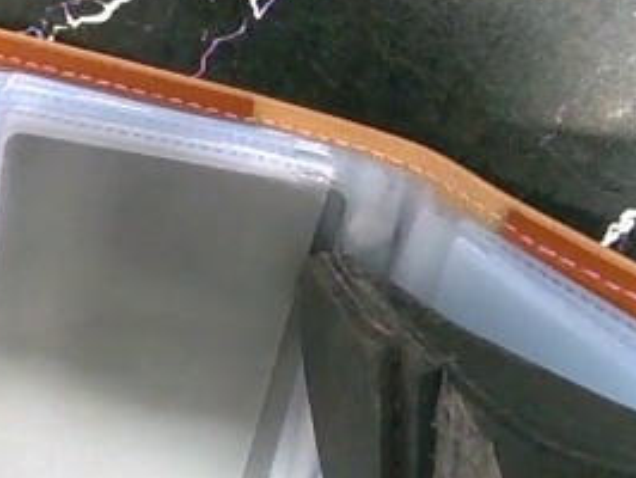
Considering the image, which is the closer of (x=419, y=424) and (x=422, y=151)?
(x=419, y=424)

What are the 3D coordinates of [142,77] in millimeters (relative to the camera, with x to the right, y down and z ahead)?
(-28, -26, 146)

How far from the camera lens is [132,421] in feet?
0.536

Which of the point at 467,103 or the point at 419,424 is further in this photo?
the point at 467,103

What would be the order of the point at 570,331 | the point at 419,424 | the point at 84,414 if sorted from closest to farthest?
the point at 419,424, the point at 570,331, the point at 84,414

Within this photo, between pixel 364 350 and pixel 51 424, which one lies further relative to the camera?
pixel 51 424

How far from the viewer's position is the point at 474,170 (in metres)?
0.149

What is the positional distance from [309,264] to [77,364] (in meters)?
0.045

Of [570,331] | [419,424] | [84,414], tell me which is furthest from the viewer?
[84,414]

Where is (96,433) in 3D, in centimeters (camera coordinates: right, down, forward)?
(-3.9, 3.4, 16.4)

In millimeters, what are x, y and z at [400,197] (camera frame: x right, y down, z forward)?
(12, -7, 149)

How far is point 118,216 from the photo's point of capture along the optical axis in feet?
0.484

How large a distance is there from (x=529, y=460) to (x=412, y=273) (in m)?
0.078

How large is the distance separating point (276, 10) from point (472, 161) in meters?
0.037

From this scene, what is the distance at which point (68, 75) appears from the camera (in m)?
0.146

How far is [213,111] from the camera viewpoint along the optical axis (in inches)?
5.73

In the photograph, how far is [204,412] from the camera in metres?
0.163

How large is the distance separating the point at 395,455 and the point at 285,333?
0.179 ft

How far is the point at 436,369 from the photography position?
0.098 meters

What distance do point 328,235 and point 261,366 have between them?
26 mm

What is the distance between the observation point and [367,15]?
140mm

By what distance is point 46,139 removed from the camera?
14.2 cm
